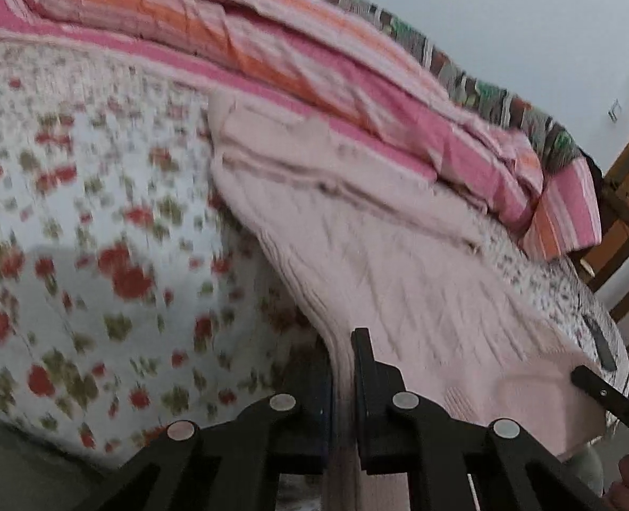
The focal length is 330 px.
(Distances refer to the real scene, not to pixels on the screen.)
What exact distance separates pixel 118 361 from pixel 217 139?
8.91 inches

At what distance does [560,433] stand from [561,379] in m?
0.052

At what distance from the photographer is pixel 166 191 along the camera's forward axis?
0.221 m

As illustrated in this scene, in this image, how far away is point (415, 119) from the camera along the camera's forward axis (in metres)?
0.573

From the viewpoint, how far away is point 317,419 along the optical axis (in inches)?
2.88

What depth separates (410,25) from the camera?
0.639 metres

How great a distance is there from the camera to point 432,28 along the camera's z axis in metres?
0.644

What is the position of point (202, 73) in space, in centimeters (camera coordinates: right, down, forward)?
(-19.2, -30.2, 46.3)

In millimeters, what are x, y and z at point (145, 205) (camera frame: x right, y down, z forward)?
(-118, -34, 204)

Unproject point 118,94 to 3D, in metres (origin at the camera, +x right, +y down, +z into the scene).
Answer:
(-0.234, -0.186, 0.299)

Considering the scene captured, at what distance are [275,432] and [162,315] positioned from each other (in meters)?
0.126

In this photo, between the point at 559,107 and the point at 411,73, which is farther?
the point at 559,107

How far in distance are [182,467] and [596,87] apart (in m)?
1.470

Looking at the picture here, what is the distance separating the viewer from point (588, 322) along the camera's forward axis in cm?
50.8

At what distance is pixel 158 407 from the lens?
0.141m

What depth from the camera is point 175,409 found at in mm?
145

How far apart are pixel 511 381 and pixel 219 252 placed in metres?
0.223

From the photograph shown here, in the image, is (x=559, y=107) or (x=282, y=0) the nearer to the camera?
(x=282, y=0)

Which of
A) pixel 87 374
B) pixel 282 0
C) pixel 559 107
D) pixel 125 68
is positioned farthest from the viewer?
pixel 559 107

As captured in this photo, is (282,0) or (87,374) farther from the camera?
(282,0)

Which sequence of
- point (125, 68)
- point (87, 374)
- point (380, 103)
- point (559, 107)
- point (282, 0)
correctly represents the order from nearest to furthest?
point (87, 374), point (125, 68), point (282, 0), point (380, 103), point (559, 107)

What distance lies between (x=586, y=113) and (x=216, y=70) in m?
1.268

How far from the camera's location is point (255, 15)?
17.98 inches
